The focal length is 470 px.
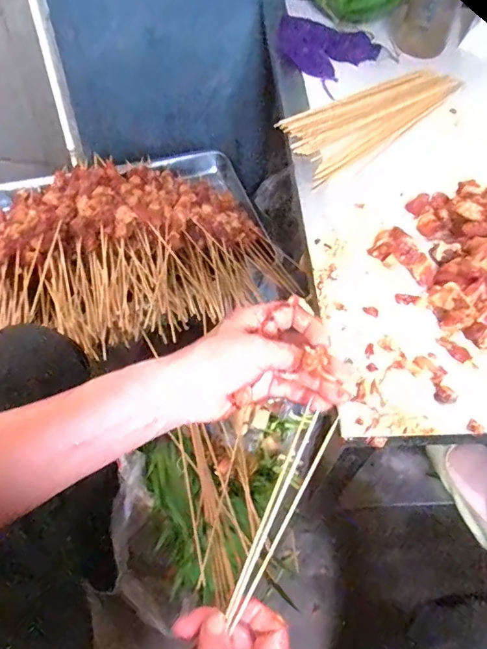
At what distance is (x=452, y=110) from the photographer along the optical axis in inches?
25.76

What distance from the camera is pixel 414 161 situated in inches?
23.19

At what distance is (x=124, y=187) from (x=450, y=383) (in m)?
0.513

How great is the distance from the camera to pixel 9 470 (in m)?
0.314

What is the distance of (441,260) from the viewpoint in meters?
0.478

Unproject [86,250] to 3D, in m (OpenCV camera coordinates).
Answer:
(-0.216, -0.102, 0.650)

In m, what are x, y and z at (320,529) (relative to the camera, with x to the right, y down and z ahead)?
(0.129, 0.345, 0.792)

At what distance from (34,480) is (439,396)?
1.056ft

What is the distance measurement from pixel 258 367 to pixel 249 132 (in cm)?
86.9

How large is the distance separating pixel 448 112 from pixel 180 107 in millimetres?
605

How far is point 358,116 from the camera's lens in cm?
63.8

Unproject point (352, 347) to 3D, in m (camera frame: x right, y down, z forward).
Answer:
(0.098, 0.021, 0.424)

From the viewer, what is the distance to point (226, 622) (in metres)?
0.339

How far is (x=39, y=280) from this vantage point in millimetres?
635

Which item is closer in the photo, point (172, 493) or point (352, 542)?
point (172, 493)

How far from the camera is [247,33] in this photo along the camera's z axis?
93.5cm

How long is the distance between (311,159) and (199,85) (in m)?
0.566

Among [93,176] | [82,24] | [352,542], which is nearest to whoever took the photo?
[93,176]

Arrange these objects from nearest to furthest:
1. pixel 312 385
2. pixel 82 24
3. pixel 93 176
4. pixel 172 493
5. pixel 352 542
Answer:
pixel 312 385 → pixel 172 493 → pixel 93 176 → pixel 352 542 → pixel 82 24

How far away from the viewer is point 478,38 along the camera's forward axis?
74.3 cm

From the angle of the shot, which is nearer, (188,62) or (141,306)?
(141,306)

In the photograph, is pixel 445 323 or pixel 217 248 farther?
pixel 217 248

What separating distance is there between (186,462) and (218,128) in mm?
790
